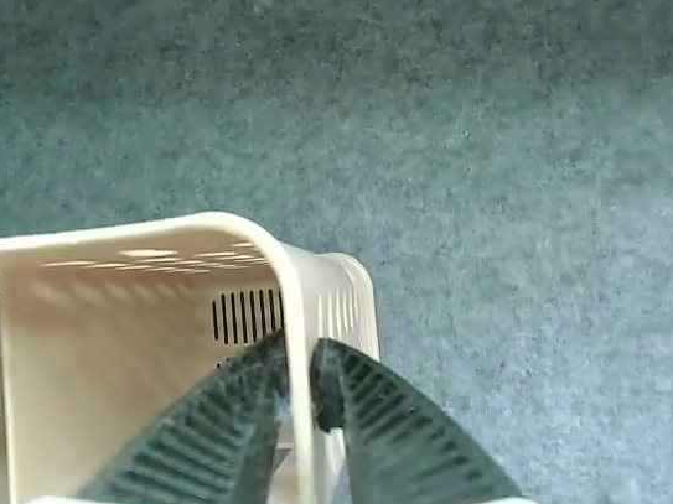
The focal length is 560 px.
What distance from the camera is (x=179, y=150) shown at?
0.30 meters

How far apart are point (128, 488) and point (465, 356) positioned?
205 millimetres

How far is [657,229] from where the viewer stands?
10.72 inches

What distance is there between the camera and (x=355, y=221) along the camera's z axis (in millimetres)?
284

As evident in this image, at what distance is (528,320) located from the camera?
0.878 feet

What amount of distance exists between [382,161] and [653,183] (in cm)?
13.6

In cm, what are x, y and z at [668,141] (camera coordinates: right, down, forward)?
(16.9, -5.6, 28.1)

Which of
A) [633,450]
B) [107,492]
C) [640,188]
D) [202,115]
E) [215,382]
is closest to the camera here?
[107,492]

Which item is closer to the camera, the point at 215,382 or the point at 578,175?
the point at 215,382

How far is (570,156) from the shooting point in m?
0.28

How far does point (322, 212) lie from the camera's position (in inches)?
11.27

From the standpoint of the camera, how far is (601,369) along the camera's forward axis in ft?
0.86

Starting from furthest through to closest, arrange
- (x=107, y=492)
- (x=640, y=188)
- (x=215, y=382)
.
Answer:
(x=640, y=188), (x=215, y=382), (x=107, y=492)

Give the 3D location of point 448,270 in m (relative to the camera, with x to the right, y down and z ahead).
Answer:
(0.055, 0.009, 0.275)

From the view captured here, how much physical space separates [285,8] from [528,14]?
133 mm

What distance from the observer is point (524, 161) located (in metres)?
0.28

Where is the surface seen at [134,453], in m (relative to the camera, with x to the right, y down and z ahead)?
(-0.032, 0.032, 0.090)

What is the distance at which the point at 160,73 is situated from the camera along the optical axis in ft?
1.01

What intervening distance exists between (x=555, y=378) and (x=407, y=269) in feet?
0.28

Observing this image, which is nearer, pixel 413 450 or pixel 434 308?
pixel 413 450

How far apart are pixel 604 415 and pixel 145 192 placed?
0.25 meters

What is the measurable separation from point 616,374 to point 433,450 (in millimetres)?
205

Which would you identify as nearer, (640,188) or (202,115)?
(640,188)
